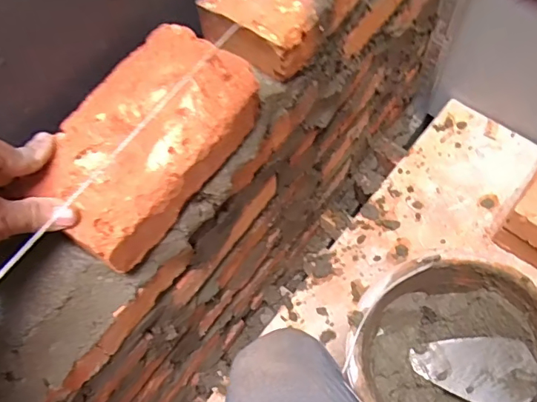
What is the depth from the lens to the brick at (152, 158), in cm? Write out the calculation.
Edges: (232, 53), (74, 241)
True size across the line of sight ≈ 19.9 cm
Size in the image = √((232 - 74)² + (241 - 53)²) = 246 px
Focal length ≈ 480 px
Distance = focal length · true size / size in the image = 480 · 19.9 / 246 = 38.8 cm
